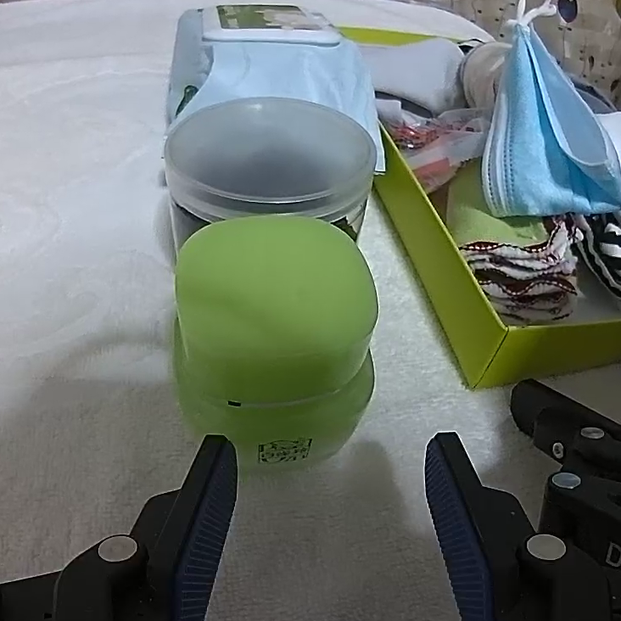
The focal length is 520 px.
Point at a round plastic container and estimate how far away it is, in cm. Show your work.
Location: (252, 156)
Endpoints: (166, 176), (373, 165)
Apparent size = sqrt((373 - 166)^2 + (176 - 165)^2) = 207 px
Physical size: about 6.5 cm
Depth = focal length * physical size / apparent size = 520 * 6.5 / 207 = 16.3 cm
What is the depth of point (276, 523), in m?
0.14
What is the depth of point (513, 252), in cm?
18.1
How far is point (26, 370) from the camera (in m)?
0.16
